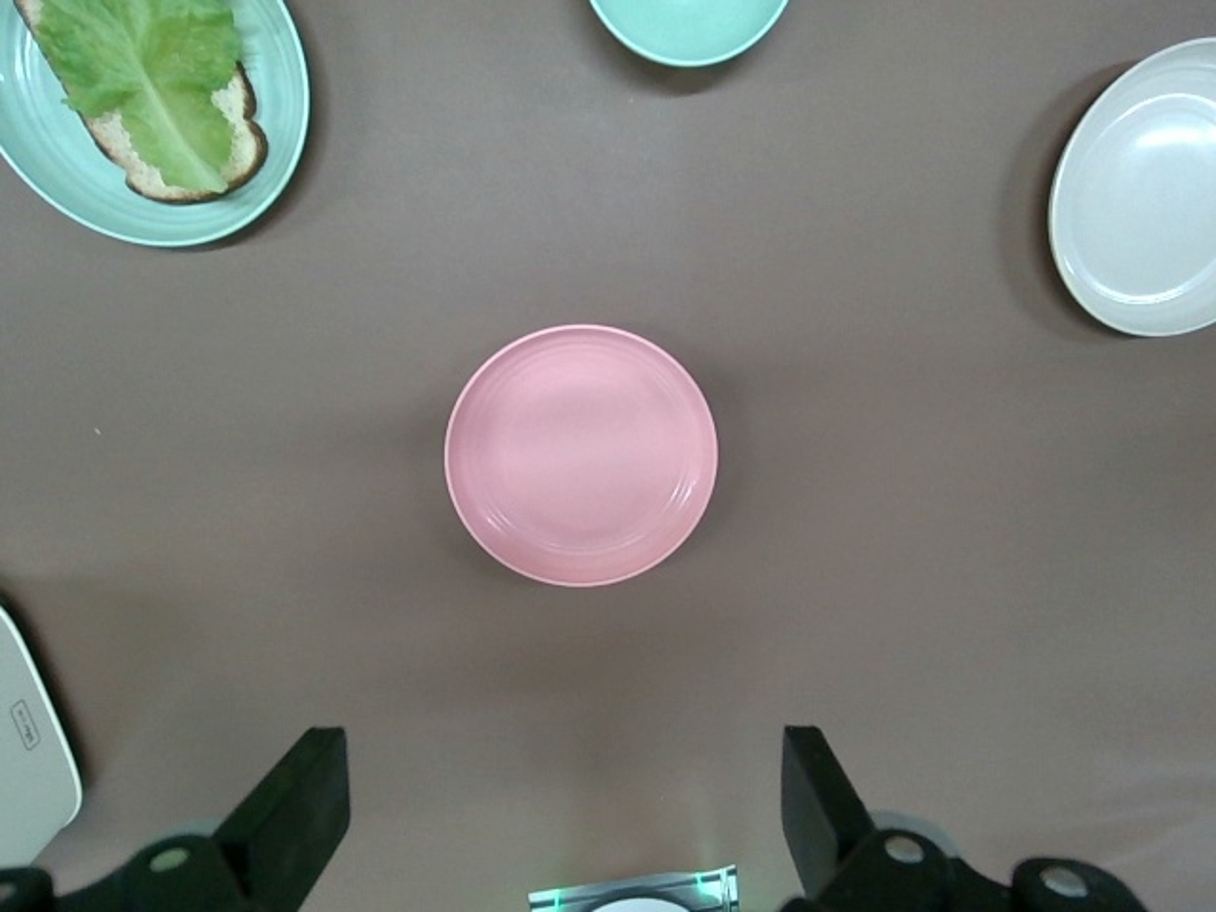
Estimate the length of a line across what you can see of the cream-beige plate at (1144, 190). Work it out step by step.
True size ≈ 17.9 cm
Edge pixels: (1131, 69), (1131, 333)
Size in pixels = 333 - 69 = 264 px
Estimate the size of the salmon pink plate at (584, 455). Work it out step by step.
True size ≈ 19.8 cm
Edge pixels: (445, 456), (717, 456)
Size in pixels = 717 - 445 = 272 px
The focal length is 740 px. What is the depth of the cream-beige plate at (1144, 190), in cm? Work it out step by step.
Distance = focal length * true size / size in pixels = 740 * 17.9 / 264 = 50.2 cm
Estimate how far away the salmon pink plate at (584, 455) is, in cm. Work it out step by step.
Distance = focal length * true size / size in pixels = 740 * 19.8 / 272 = 53.9 cm
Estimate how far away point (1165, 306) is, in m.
0.544
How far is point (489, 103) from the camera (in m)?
0.484
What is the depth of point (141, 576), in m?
0.560
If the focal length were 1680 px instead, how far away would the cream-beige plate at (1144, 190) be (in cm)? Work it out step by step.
Distance = focal length * true size / size in pixels = 1680 * 17.9 / 264 = 113.9 cm
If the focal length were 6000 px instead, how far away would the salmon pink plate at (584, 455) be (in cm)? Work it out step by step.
Distance = focal length * true size / size in pixels = 6000 * 19.8 / 272 = 436.8 cm
